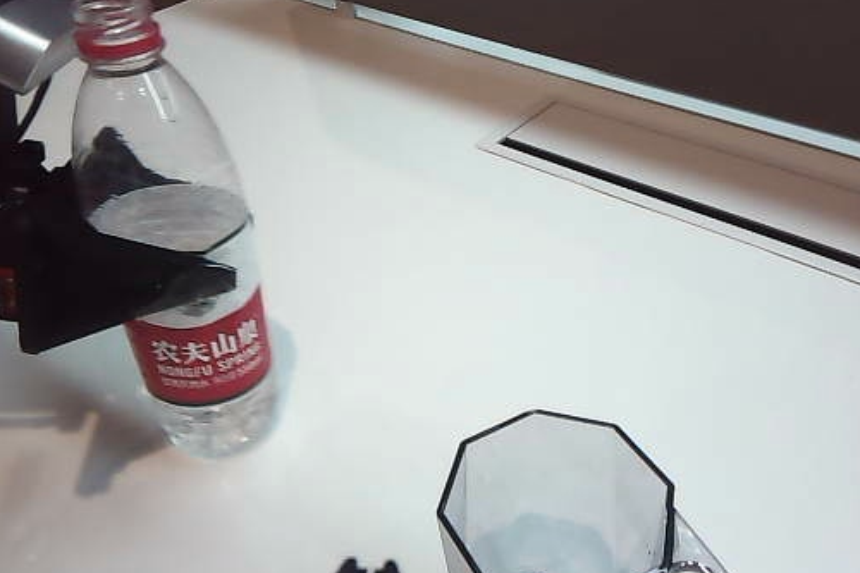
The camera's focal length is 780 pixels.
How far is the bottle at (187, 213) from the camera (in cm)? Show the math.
Actual size ≈ 5.2 cm
Opposite edges: (123, 236), (242, 194)
Size in pixels = √((242 − 123)² + (236 − 194)²) = 126 px
Depth = focal length × actual size / size in pixels = 780 × 5.2 / 126 = 32.2 cm
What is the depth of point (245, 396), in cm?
39.6
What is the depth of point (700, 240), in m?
0.549
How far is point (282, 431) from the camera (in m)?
0.428
